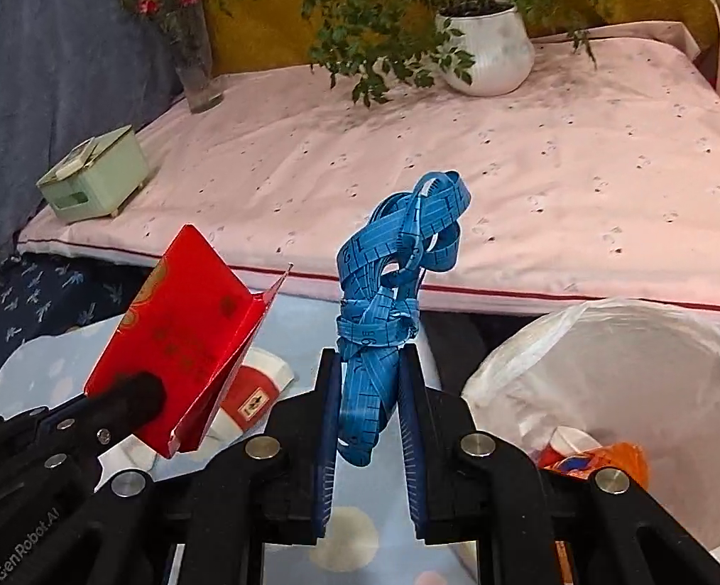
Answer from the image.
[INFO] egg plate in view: N.
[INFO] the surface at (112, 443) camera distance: 0.120 metres.
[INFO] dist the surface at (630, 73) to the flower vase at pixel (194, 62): 0.989 metres.
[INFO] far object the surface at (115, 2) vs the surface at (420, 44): The surface at (115, 2).
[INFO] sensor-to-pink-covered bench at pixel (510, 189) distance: 0.439 metres.
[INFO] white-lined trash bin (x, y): (716, 395)
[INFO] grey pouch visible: N.
